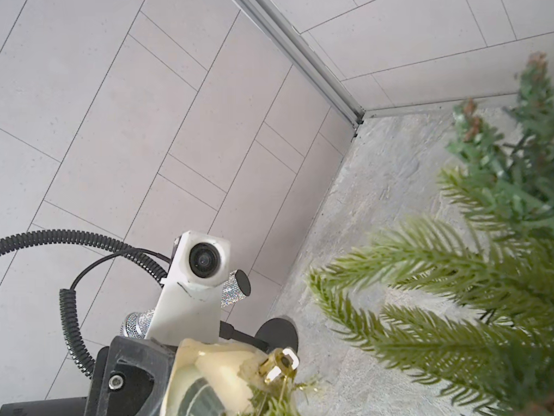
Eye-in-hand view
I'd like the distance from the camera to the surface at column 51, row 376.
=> 0.597 m
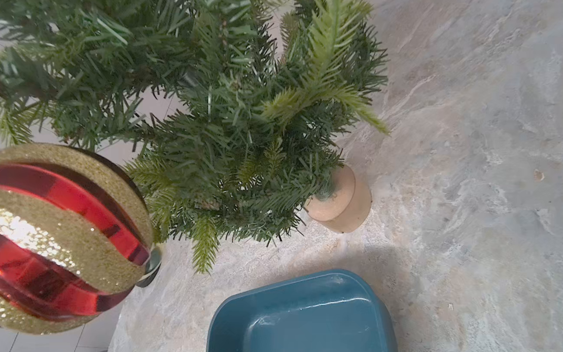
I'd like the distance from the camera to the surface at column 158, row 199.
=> 0.226 m
